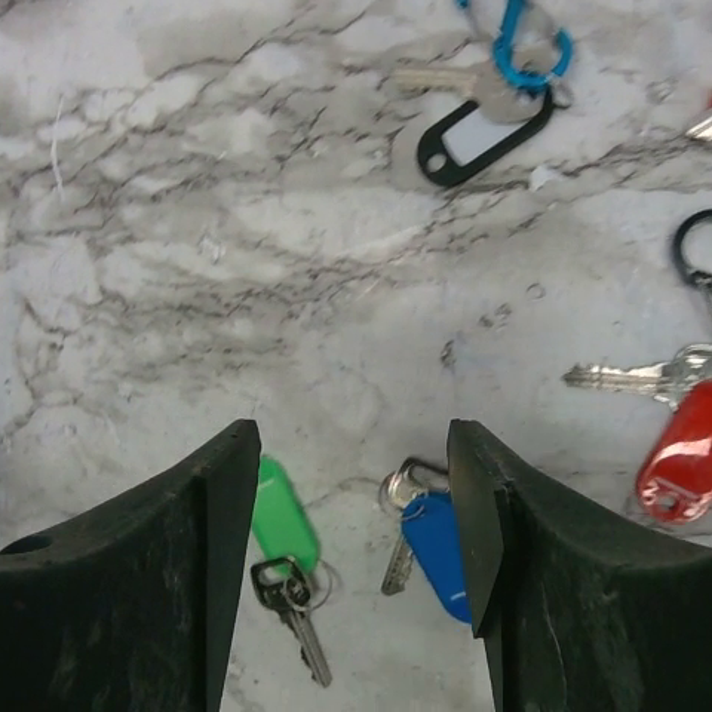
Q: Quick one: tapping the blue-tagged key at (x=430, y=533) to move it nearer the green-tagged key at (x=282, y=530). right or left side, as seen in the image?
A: right
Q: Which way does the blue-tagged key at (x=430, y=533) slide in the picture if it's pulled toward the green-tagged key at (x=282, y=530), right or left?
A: left
